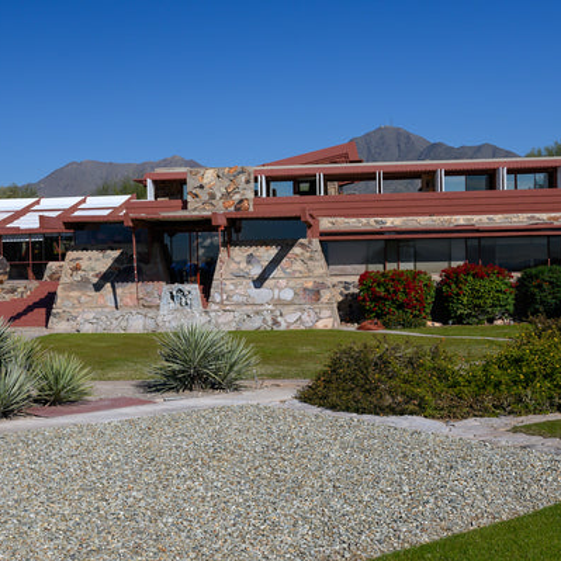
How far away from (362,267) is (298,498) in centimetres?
2066

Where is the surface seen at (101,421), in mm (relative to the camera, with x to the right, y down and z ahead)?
(-2431, 1912, 11325)

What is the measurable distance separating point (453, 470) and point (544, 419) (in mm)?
3293

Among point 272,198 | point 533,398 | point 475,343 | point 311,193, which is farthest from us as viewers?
point 311,193

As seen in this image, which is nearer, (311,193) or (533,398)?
(533,398)

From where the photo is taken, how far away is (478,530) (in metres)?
6.75

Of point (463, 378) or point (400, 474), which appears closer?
point (400, 474)

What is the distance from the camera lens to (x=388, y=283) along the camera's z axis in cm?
2553

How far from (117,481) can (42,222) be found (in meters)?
24.3

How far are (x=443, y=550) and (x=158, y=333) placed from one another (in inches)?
708

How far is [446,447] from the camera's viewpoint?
967 centimetres

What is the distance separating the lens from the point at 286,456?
9.30m

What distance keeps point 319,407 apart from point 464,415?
2.07 meters

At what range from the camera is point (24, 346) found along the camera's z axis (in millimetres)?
13696

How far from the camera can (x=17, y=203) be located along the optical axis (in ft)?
131

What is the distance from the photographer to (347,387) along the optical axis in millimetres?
12702

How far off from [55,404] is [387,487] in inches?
261

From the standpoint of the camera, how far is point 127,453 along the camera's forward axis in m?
9.36

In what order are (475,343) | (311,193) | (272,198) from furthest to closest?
(311,193)
(272,198)
(475,343)

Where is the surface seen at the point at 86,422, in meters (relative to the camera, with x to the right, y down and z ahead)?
(-2.62, 1.92, 11.24)

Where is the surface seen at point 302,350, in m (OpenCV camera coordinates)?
(0.50, 1.59, 19.18)

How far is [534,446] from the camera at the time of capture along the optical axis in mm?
9646

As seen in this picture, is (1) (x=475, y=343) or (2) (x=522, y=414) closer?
(2) (x=522, y=414)
